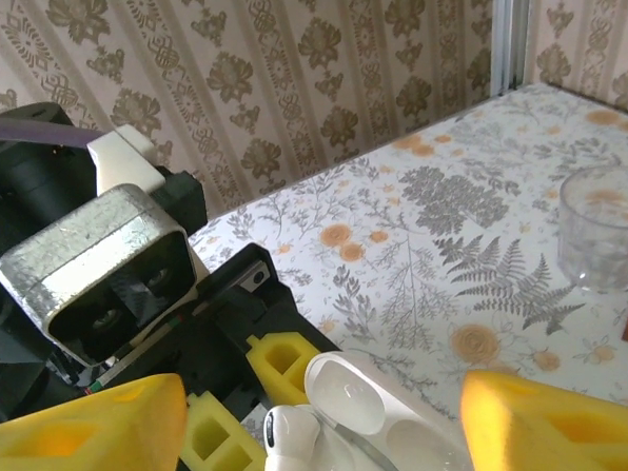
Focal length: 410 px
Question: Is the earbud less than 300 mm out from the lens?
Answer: Yes

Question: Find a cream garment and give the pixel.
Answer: I can't see the cream garment here.

